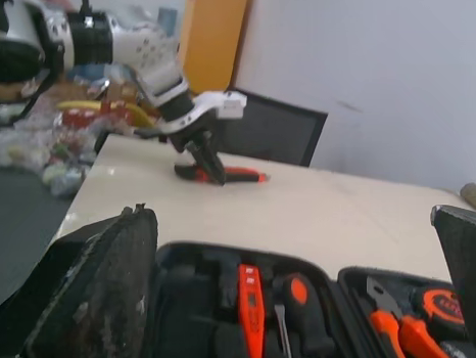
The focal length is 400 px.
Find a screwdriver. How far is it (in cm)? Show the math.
Pixel: (305, 318)
Edge pixels: (305, 354), (334, 344)
Span in the image = √((334 - 305)² + (354 - 344)²) = 31 px
Physical span ≈ 2.0 cm
Depth = focal length × physical span / span in the image = 400 × 2.0 / 31 = 25.8 cm
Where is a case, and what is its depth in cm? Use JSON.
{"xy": [120, 332], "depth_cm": 7.2}
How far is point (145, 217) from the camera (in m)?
0.094
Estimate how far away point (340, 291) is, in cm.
32.0
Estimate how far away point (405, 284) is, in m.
0.362
